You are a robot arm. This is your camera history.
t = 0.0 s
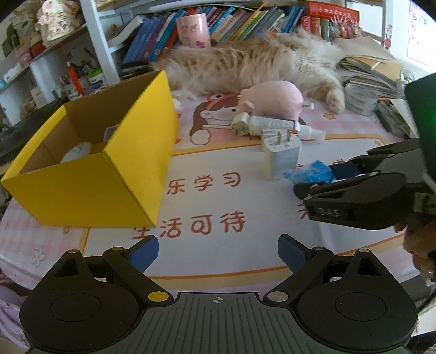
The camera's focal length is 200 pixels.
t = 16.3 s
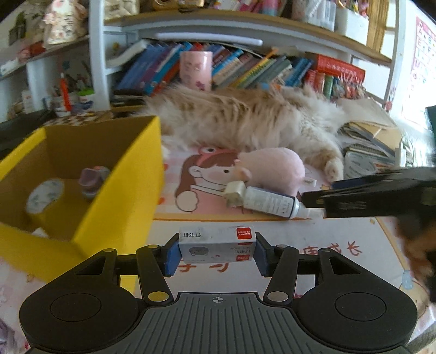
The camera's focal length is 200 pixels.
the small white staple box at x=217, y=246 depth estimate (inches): 4.6
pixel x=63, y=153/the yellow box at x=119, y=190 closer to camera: yellow box at x=119, y=190
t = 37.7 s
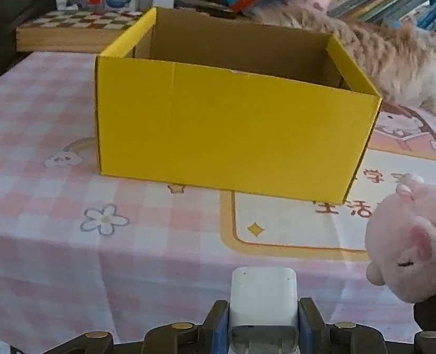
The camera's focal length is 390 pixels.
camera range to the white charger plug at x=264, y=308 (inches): 4.7
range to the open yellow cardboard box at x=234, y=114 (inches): 12.4
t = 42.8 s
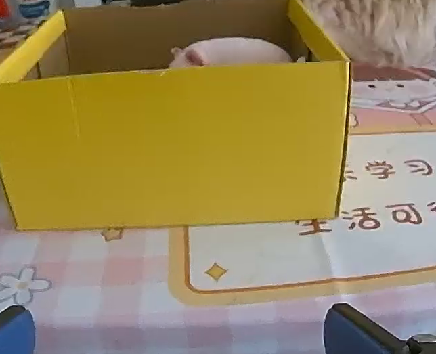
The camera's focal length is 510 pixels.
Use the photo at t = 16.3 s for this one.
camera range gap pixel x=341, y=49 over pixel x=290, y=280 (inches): 16.7
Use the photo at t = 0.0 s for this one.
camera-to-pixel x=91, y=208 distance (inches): 7.8
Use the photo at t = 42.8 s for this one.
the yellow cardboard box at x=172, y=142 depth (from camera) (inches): 12.4
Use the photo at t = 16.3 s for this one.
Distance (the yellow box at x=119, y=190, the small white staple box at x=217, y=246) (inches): 3.9
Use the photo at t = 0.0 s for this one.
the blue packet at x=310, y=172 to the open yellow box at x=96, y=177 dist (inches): 8.7
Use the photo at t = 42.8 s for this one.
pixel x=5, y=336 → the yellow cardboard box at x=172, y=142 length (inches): 8.4
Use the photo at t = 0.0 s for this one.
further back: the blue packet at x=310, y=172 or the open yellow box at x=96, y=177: blue packet
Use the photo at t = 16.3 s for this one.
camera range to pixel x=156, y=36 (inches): 17.0
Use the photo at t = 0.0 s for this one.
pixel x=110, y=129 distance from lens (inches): 12.3
